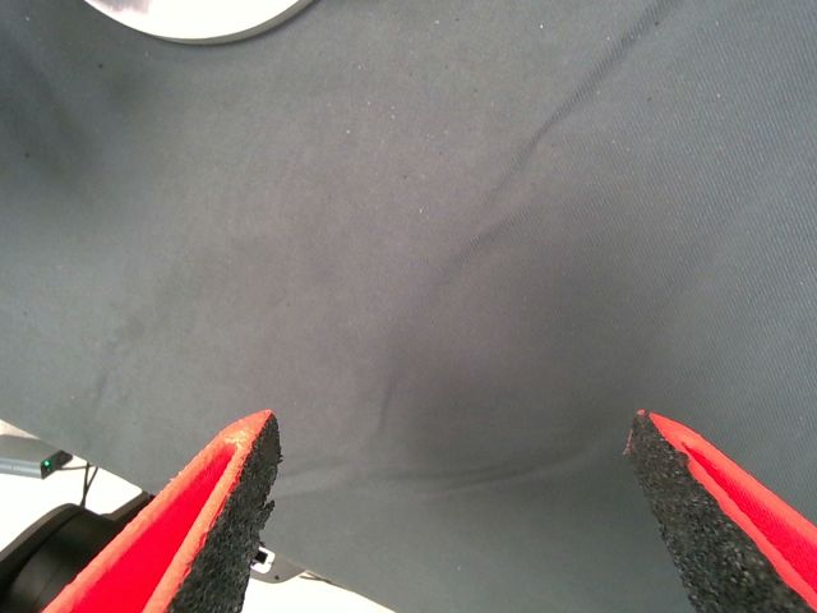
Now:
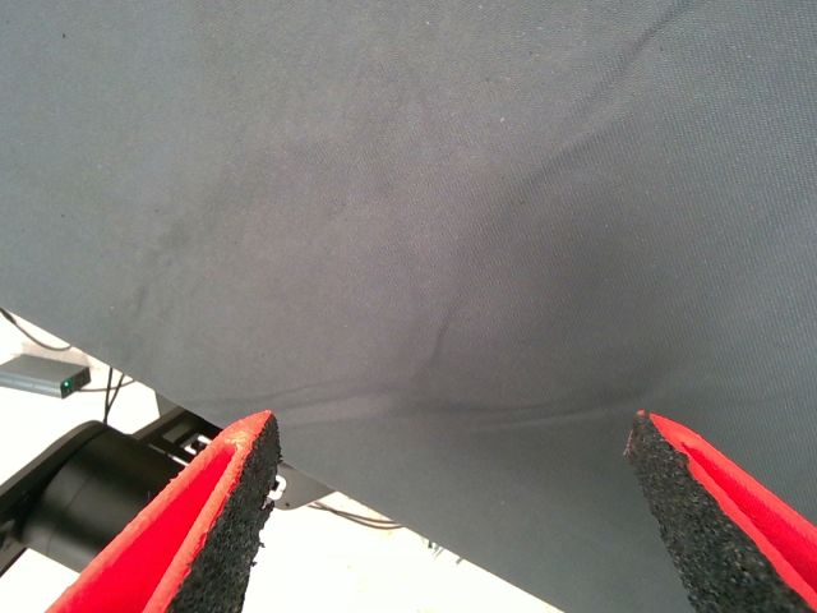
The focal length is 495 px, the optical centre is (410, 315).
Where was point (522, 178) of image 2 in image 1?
[444, 260]
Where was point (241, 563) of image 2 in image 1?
on the gripper
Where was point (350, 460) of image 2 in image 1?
[308, 533]
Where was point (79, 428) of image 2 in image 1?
[54, 512]
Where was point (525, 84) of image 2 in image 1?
[438, 180]
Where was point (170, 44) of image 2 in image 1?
[122, 158]
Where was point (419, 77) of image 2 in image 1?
[344, 177]
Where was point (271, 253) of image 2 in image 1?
[221, 339]
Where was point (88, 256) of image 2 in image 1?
[49, 349]
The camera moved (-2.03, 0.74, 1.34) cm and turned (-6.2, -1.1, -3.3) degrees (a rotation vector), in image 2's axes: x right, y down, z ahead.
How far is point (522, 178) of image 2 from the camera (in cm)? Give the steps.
Same point in image 1: (444, 260)
Lens distortion: small
With the camera's turn undone = (444, 260) rotated by (6.2, 1.1, 3.3) degrees = (459, 207)
Shift in x = 459 − 522 = -63 px
Pixels from centre = 459 − 410 = 49 px
Depth = (focal length × move right − pixels from centre × move ahead) / shift = (495 × (-2.03) − 49 × 1.34) / (-63) = (-1004.85 − 65.66) / (-63) = -1070.51 / (-63) = 17.0 cm
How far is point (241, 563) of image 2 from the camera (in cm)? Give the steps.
Same point in image 1: it moves with the camera, so can't triangulate
Estimated depth ≈ 7.8 cm
